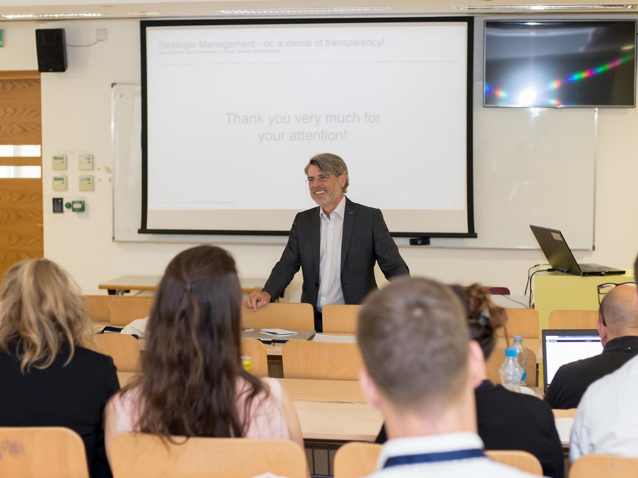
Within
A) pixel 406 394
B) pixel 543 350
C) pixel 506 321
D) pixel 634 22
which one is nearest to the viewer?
pixel 406 394

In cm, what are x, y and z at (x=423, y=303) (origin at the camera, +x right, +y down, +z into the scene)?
(15, 9, 95)

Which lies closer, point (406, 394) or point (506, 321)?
point (406, 394)

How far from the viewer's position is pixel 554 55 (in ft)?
18.2

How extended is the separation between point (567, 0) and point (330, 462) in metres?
4.05

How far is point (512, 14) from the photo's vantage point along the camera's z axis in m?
5.58

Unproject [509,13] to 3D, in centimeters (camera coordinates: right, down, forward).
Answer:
(160, -190, 558)

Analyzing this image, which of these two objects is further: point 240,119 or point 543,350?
point 240,119

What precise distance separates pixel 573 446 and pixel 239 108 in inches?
188

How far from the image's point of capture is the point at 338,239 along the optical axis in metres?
4.24

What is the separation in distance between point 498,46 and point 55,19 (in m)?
3.96

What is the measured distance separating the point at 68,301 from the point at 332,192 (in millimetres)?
2306

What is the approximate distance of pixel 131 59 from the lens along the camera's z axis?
6158 millimetres

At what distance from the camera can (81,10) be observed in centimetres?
575

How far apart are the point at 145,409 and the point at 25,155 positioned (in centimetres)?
557

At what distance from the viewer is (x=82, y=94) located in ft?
20.5

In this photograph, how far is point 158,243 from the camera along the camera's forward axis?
631 cm

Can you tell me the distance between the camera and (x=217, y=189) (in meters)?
6.07

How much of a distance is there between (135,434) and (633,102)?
16.9ft

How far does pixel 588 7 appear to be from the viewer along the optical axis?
5348mm

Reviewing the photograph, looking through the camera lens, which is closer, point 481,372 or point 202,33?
point 481,372

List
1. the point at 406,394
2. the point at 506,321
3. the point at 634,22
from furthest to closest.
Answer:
the point at 634,22 > the point at 506,321 > the point at 406,394

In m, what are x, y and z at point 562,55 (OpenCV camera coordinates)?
(2.03, -1.53, 5.53)
